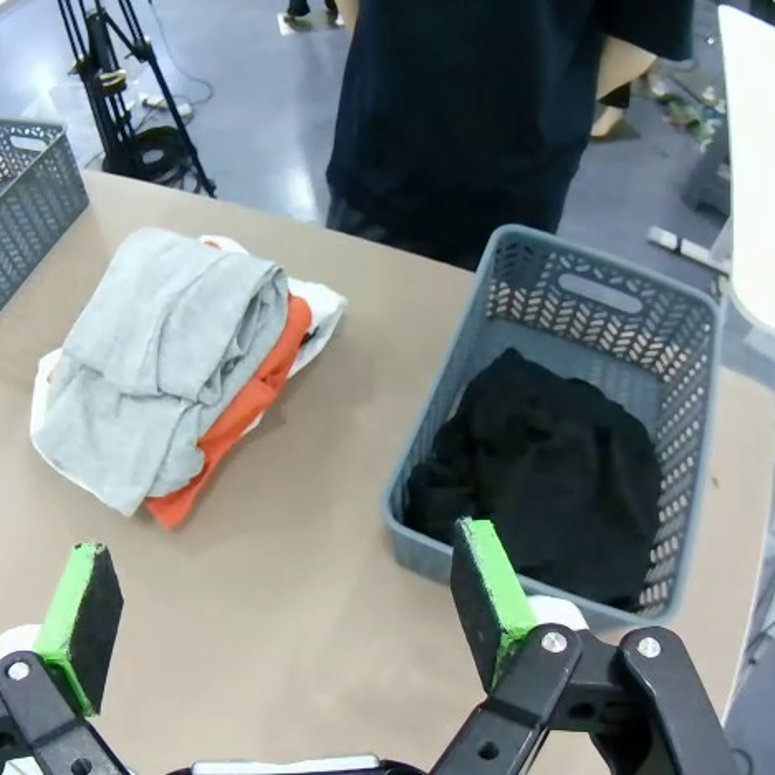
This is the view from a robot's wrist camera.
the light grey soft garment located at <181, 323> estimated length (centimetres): 24
